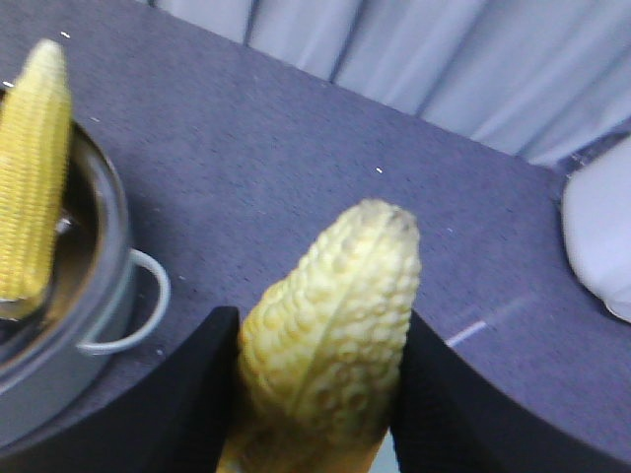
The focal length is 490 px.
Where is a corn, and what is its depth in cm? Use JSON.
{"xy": [322, 337], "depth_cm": 9.4}
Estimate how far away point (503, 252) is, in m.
0.607
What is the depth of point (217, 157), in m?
0.559
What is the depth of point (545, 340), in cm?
55.8
